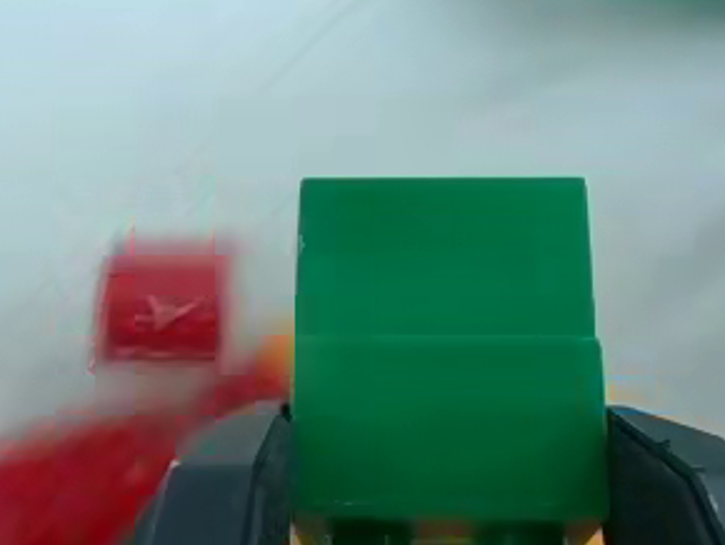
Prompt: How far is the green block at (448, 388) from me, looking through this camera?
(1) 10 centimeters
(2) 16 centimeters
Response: 1

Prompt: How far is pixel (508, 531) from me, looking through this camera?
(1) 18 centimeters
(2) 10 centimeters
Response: 2

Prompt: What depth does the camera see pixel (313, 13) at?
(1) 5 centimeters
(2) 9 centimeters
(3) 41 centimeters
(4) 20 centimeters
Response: 3

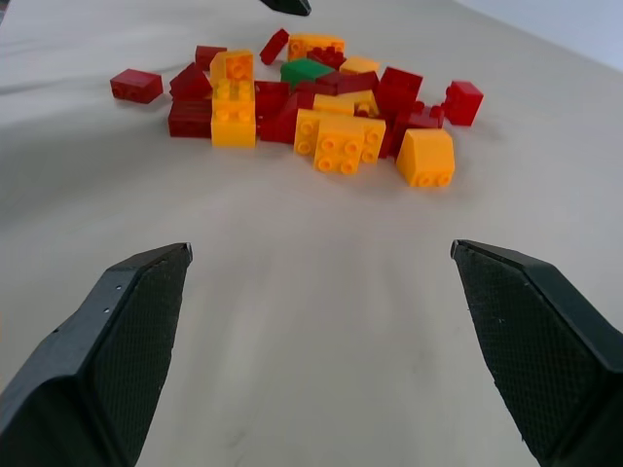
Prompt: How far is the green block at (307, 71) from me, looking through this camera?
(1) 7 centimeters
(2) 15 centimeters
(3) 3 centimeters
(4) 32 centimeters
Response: 4

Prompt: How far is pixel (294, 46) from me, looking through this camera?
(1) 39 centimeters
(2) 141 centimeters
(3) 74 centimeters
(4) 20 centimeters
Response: 1

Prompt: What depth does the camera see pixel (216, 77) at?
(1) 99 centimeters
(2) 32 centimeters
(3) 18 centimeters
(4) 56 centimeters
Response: 2

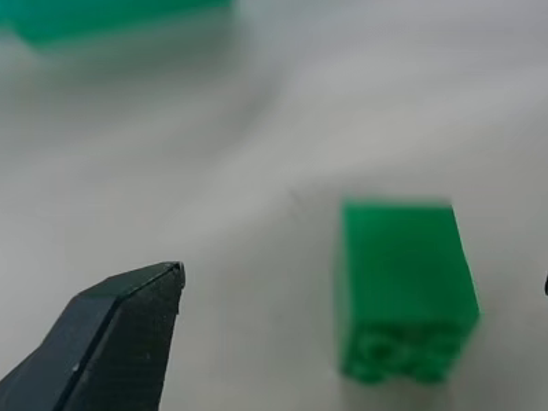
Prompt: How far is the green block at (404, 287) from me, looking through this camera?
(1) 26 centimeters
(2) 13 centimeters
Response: 2

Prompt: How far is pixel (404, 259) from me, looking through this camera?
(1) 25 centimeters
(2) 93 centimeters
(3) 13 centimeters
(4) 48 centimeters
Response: 3

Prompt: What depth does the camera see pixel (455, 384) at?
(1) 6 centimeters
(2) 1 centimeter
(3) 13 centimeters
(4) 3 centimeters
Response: 3

